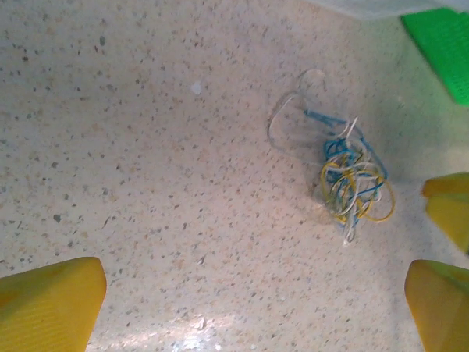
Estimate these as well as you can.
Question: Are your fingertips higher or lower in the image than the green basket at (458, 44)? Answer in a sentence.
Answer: In the image, the fingertips appear lower than the green basket at (458, 44).

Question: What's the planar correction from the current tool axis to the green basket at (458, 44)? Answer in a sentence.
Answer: The alignment correction needed for the green basket in the tool frame is 9 inches right and 2 inches up.

